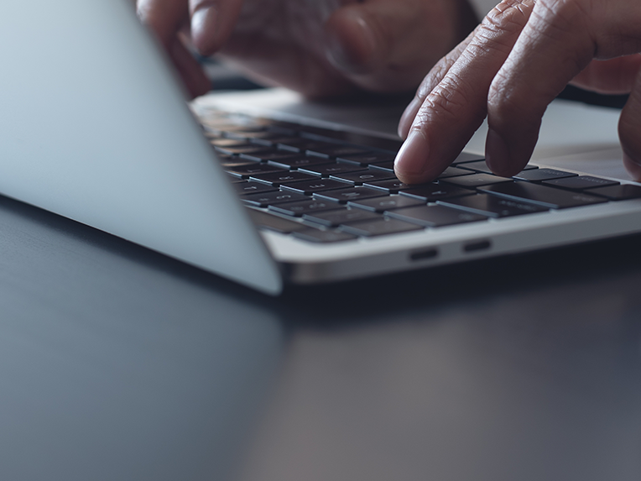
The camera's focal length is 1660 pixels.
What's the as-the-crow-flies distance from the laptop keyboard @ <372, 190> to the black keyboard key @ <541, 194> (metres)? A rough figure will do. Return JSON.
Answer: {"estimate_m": 0.05}
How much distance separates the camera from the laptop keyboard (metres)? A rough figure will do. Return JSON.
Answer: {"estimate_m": 0.53}
